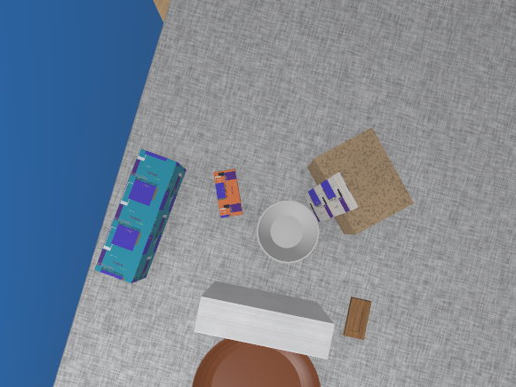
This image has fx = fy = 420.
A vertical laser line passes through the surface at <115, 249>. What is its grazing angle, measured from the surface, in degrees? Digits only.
90

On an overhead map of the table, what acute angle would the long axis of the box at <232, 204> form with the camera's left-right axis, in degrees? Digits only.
80

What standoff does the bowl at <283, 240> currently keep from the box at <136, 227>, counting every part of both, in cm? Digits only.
14.4

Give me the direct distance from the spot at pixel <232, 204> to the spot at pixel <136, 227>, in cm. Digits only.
15.7

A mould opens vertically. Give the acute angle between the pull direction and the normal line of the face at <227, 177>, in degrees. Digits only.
0

